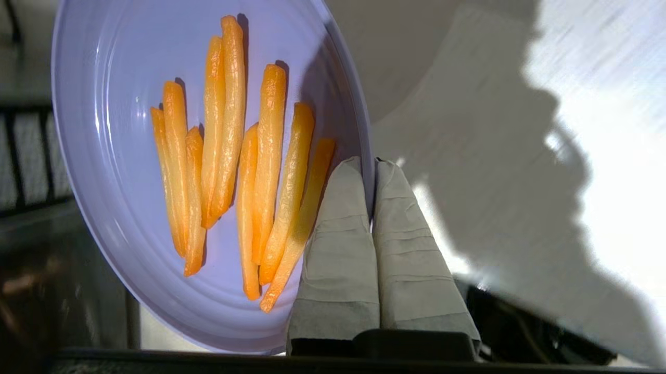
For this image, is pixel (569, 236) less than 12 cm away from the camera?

No

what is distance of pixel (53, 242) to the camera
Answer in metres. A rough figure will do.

0.29 m

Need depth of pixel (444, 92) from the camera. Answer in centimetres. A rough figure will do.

22 cm

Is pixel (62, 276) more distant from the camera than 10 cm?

Yes

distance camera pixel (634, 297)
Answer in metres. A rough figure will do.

0.21 m

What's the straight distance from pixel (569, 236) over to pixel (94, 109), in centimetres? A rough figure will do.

30 cm

